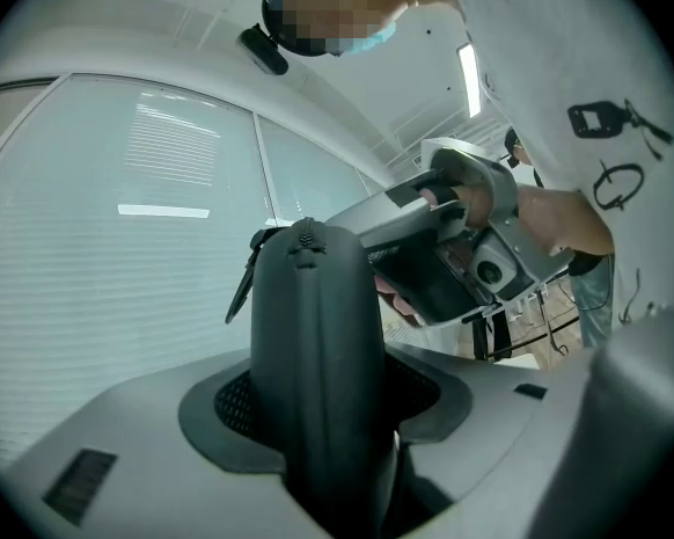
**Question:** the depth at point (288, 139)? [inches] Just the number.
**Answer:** 35.9

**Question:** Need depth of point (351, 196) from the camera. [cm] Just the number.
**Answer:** 126.7

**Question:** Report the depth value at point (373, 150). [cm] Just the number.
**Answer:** 265.2

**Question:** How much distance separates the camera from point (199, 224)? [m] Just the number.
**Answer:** 0.405

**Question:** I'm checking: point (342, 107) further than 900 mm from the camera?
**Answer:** Yes.

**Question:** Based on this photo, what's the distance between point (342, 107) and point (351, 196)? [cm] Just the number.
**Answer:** 156.0

